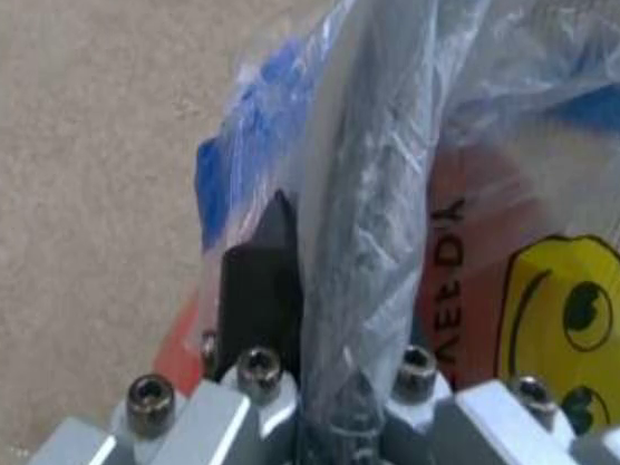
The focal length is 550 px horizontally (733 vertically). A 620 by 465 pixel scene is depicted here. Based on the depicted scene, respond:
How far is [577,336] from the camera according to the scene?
21.8 cm

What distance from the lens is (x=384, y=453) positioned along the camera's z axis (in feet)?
0.32

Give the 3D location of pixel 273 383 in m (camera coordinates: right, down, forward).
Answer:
(-0.006, 0.020, 0.095)

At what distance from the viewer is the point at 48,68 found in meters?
0.48

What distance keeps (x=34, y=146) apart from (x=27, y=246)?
7.6 centimetres

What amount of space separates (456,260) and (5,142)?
15.42 inches

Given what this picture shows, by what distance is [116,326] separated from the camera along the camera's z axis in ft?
1.30

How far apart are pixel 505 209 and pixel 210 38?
1.352 feet

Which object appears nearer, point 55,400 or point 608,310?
point 608,310

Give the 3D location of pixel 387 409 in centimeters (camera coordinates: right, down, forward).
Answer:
(1.3, 2.3, 9.5)

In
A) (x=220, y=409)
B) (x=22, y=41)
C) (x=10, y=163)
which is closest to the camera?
(x=220, y=409)

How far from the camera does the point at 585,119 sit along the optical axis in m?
0.18

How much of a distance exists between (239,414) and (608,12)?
129 millimetres

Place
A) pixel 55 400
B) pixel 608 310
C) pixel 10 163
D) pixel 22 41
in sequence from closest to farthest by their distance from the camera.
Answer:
pixel 608 310 → pixel 55 400 → pixel 10 163 → pixel 22 41

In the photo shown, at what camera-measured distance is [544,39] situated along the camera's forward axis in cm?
15.0

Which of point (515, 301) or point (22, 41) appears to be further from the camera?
point (22, 41)

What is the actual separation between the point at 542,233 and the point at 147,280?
302mm

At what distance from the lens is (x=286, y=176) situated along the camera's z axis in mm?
138

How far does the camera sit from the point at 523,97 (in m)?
0.16

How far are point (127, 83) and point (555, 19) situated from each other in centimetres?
42.6

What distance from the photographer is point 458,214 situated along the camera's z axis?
0.20 metres

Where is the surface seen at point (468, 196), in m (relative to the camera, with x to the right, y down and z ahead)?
(0.056, -0.009, 0.199)

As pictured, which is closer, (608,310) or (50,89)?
(608,310)
